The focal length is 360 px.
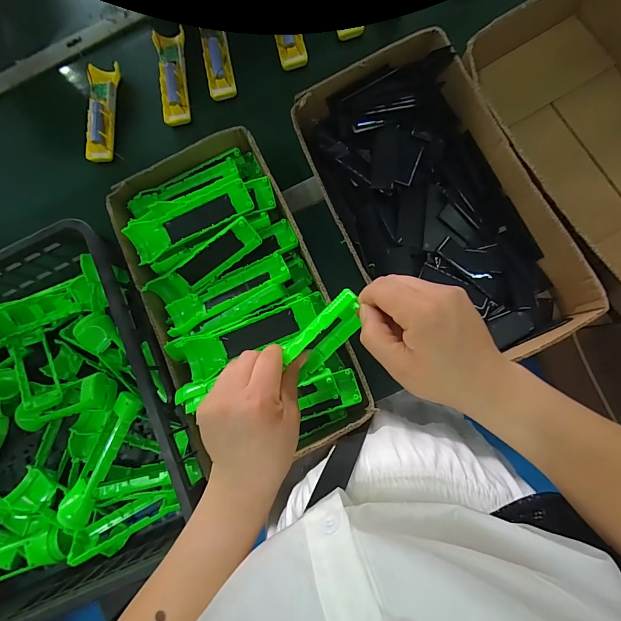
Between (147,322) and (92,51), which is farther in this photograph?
(92,51)

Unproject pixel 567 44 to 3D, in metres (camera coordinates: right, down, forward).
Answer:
(0.371, -0.385, 0.514)

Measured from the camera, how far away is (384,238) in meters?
0.475

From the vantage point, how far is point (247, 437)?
24.8 cm

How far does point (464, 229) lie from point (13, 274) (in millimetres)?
607

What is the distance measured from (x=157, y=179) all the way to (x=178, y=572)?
1.540ft

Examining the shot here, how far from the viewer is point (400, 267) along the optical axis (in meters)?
0.464

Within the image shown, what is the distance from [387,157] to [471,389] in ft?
1.185

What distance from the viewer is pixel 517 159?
442mm

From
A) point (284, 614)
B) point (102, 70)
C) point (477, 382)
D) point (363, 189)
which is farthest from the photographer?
point (102, 70)

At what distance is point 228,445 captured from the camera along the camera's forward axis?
0.252 m

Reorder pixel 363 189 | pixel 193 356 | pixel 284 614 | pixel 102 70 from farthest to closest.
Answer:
pixel 102 70, pixel 363 189, pixel 193 356, pixel 284 614

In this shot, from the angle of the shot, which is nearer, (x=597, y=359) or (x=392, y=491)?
(x=392, y=491)

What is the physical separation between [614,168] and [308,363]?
51.9cm

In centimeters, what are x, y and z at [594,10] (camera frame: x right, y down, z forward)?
(40.2, -42.5, 50.4)

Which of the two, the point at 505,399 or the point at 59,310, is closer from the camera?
the point at 505,399

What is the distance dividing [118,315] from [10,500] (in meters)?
0.316

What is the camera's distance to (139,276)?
0.480m

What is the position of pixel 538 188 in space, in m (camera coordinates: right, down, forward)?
(0.279, -0.150, 0.435)

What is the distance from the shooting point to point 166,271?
46.4cm

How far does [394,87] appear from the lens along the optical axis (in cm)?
49.4

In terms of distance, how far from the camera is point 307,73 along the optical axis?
0.603 m

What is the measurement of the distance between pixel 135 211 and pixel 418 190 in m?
0.406
